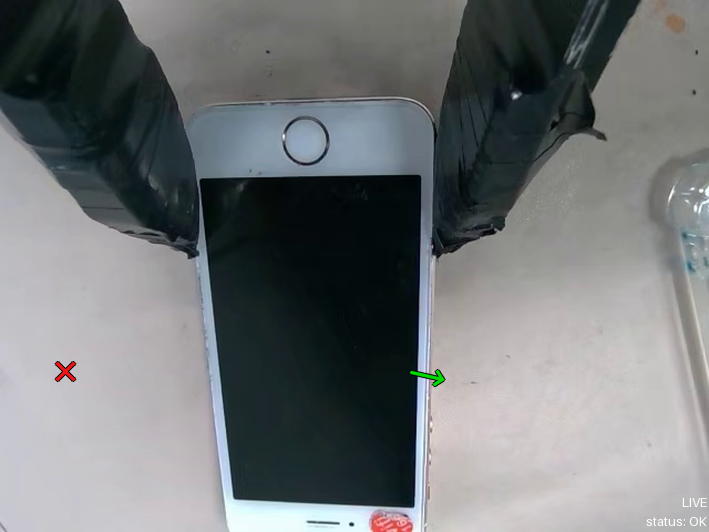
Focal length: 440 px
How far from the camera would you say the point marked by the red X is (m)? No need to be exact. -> I'd say 0.12 meters.
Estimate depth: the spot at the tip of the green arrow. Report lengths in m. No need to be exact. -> I'd estimate 0.11 meters.
